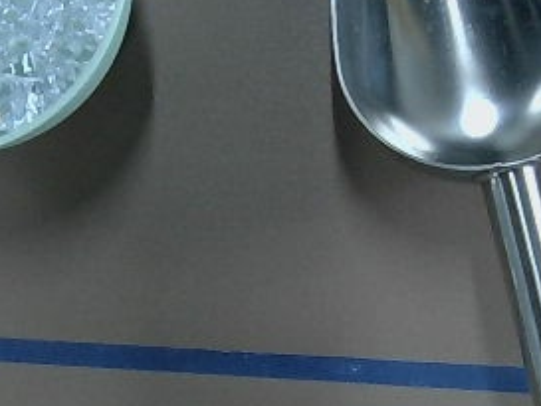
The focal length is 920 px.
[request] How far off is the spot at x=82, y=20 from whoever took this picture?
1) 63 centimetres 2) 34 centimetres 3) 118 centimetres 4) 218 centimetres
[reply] 2
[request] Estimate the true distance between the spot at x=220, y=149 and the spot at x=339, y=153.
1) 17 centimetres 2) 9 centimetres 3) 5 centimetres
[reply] 3
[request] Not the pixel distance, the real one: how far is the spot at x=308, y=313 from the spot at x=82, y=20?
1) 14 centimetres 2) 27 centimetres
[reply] 1
